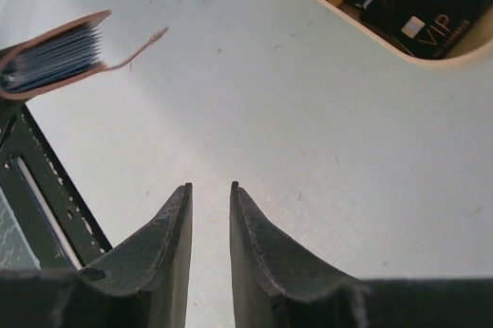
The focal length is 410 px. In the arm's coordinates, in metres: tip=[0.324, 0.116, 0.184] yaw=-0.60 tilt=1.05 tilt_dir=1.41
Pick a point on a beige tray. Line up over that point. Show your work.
Beige tray: pixel (472, 53)
Where the gripper would land: (359, 172)
Offset right in the image ≈ 0.073 m
Offset up in the image ≈ 0.065 m
Image right, in the arm's axes = (cos(yaw), sin(yaw)) = (cos(-0.60), sin(-0.60)) = (0.825, -0.565)
Image up, in the arm's axes = (-sin(yaw), cos(yaw)) = (0.565, 0.825)
Move = offset right · image right + offset up · image up = 0.073 · (0.825, -0.565) + 0.065 · (0.565, 0.825) = (0.097, 0.012) m
Target = tip + move = (0.324, 0.116) + (0.097, 0.012) = (0.421, 0.128) m
Distance to move = √(0.097² + 0.012²) = 0.098 m
Lined up before the move (within 0.02 m)? 0.098 ≥ 0.02, so no
